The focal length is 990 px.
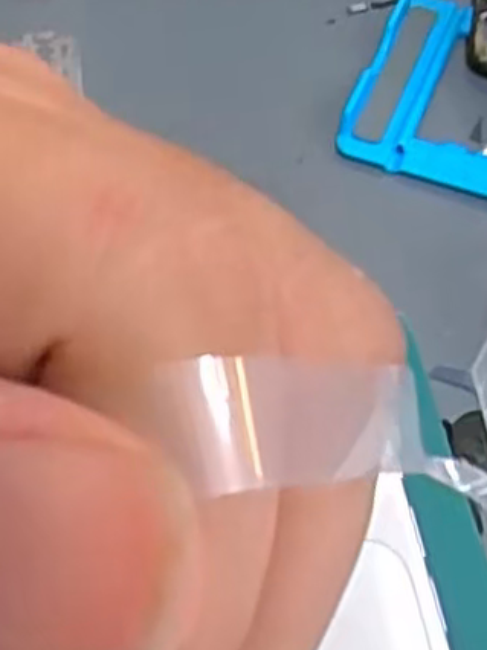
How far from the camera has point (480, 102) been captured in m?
0.287

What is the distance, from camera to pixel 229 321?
0.260ft

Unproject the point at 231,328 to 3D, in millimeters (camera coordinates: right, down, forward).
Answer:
(-1, 0, 79)

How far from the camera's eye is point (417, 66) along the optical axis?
0.289 meters

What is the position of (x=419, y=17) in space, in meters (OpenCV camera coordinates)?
(0.054, -0.095, 0.299)

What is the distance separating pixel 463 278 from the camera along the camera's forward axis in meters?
0.256

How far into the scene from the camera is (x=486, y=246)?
0.261 metres

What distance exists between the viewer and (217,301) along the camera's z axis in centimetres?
7.8

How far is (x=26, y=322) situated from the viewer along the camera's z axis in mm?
78

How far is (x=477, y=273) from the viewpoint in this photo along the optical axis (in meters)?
0.257

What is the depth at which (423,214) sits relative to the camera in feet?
0.877

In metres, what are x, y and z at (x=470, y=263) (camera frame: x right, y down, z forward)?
(0.060, -0.016, 0.258)
